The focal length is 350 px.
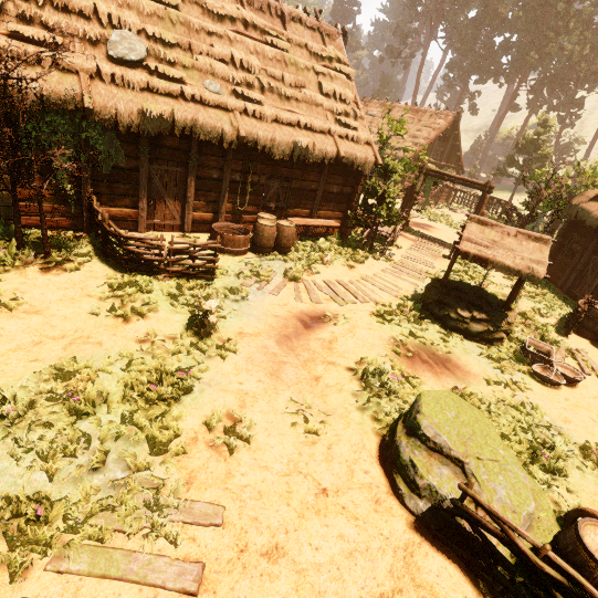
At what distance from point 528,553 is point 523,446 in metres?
3.10

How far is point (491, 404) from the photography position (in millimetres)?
7232

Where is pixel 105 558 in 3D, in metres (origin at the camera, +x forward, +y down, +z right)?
(3.54, 2.59, -1.93)

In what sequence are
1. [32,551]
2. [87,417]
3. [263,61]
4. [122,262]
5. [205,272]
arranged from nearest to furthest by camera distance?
[32,551] → [87,417] → [122,262] → [205,272] → [263,61]

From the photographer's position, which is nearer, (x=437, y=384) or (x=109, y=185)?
(x=437, y=384)

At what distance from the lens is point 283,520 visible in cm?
441

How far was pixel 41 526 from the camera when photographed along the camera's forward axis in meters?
3.62

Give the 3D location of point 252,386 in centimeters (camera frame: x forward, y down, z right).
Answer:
(624, 154, -81)

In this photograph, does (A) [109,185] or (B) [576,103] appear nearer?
(A) [109,185]

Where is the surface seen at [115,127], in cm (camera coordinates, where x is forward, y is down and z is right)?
(942, -454, -485)

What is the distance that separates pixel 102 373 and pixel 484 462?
18.9 feet

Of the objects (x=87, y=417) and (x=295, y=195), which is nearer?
(x=87, y=417)

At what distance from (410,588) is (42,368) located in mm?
5688

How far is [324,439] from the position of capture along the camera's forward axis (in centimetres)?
554

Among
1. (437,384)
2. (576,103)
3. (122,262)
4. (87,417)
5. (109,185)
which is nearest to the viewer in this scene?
(87,417)

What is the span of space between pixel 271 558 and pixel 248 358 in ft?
11.3

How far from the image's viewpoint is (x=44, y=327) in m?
6.42

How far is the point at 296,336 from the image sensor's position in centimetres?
797

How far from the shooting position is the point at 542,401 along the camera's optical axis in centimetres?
775

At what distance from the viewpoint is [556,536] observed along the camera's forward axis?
3.98 metres

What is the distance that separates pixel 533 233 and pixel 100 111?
11298mm

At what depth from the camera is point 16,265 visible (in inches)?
307

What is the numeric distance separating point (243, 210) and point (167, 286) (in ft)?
17.8
